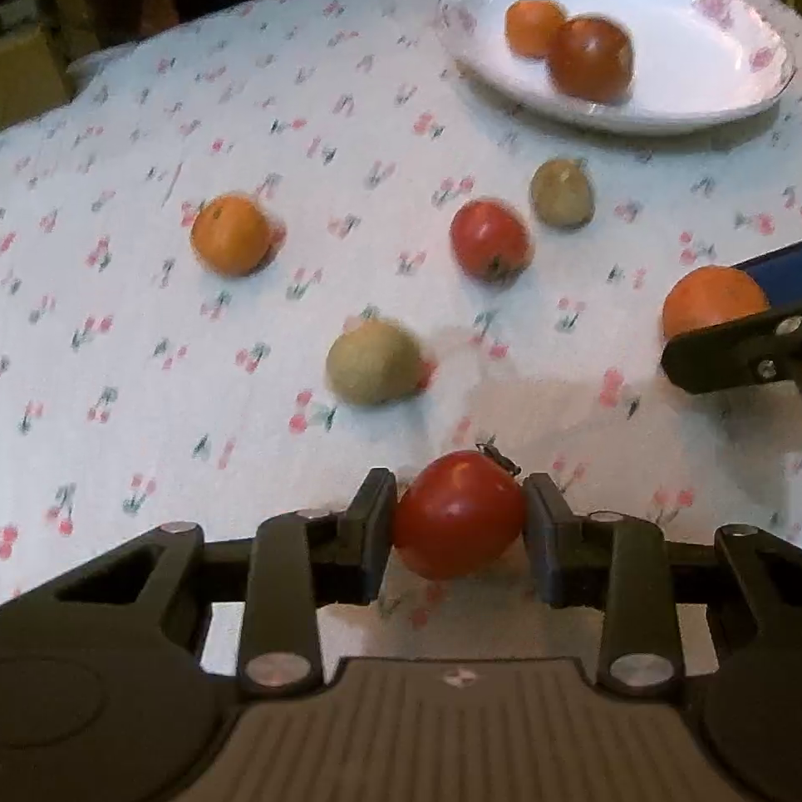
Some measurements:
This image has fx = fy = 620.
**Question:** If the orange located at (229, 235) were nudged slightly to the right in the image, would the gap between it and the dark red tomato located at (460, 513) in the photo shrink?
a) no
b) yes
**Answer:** b) yes

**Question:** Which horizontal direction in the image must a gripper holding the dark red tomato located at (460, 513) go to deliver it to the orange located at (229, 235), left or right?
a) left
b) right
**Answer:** a) left

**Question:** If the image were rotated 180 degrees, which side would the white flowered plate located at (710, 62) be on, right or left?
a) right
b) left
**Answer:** b) left

